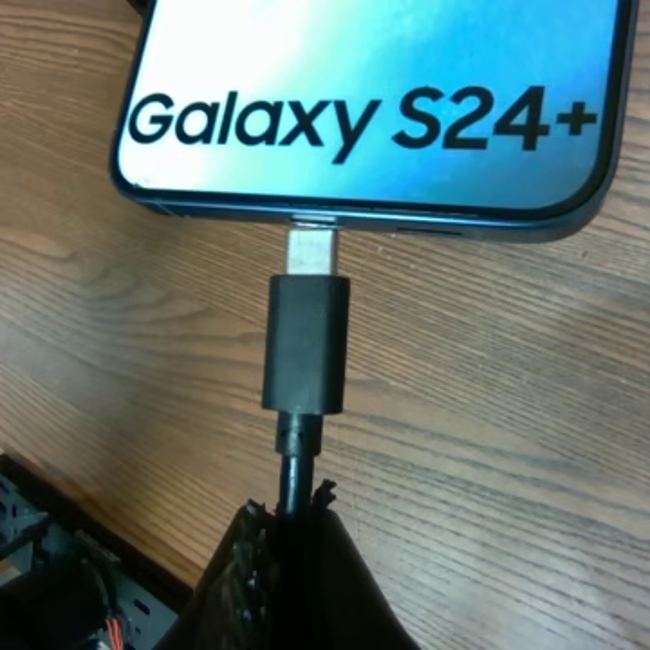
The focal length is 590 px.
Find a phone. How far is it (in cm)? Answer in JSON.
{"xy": [419, 116], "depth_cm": 7.9}
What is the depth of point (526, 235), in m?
0.076
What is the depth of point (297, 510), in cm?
8.6
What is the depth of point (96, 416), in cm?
45.2
